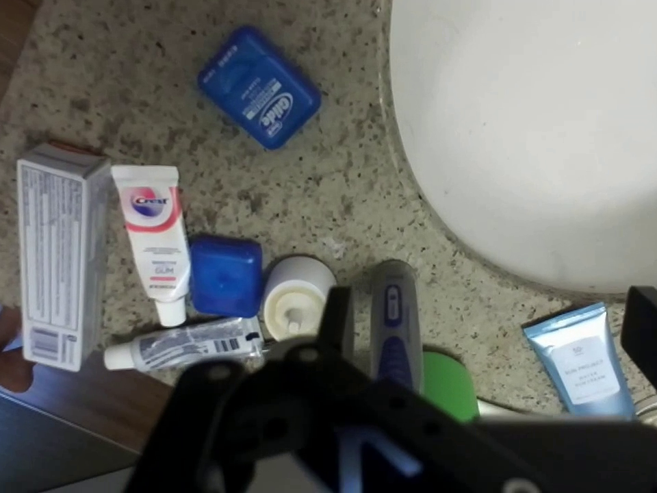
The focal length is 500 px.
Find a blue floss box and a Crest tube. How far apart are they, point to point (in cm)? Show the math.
Blue floss box: pixel (261, 87), depth ≈ 24.9 cm
Crest tube: pixel (154, 239), depth ≈ 30.0 cm
Offset in the image plane ≈ 10.7 cm
Depth offset = 30.0 - 24.9 = 5.1 cm
Distance = √(offset in the image plane² + depth offset²) = √(10.7² + 5.1²) = 11.9 cm
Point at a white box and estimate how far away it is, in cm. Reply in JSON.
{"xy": [56, 266], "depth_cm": 28.3}
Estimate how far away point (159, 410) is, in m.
1.735
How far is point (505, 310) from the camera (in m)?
0.341
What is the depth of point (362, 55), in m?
0.256
